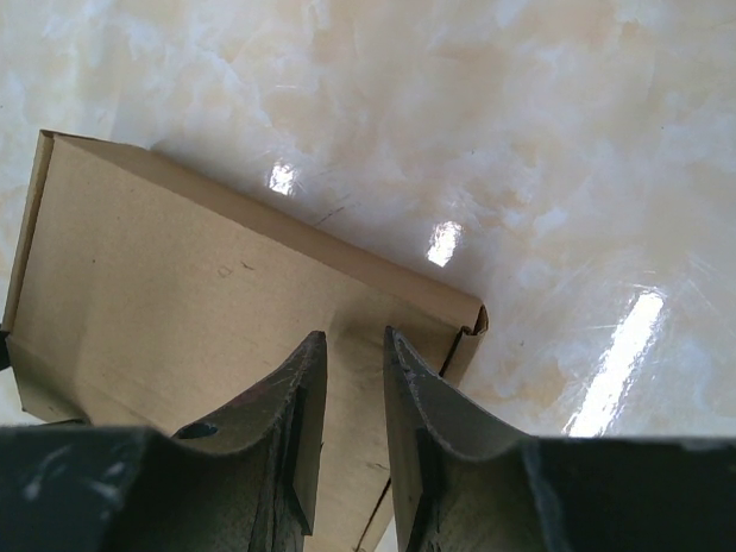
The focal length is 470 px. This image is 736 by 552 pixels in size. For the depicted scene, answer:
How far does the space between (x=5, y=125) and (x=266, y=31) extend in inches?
6.67

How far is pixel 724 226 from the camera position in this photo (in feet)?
0.530

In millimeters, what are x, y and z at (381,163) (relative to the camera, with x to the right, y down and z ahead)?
(5, -47, 197)

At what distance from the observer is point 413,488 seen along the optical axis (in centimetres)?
7.8

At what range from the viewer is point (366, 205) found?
0.200 meters

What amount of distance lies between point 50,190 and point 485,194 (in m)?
0.174

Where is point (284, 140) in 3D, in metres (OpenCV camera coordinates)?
(-0.037, -0.060, 0.209)

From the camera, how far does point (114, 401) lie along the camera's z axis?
0.620ft

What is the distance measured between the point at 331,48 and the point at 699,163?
0.148 m

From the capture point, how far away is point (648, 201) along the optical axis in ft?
0.551

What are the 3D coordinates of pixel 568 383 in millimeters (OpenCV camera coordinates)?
(79, 43, 183)

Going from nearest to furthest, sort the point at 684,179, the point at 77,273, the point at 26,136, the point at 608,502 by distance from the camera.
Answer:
1. the point at 608,502
2. the point at 684,179
3. the point at 77,273
4. the point at 26,136

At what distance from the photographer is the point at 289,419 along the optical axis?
0.271ft

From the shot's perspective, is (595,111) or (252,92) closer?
(595,111)

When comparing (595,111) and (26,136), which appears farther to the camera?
(26,136)

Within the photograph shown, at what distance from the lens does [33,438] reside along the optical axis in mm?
33

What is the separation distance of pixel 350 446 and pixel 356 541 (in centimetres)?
3.6

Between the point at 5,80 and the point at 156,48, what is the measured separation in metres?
0.103

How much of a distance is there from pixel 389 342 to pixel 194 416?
0.092m

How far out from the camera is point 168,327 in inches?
6.93

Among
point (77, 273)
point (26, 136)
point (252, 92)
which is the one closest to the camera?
point (77, 273)

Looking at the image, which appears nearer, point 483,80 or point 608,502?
point 608,502

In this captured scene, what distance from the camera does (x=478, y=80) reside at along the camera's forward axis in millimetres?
181
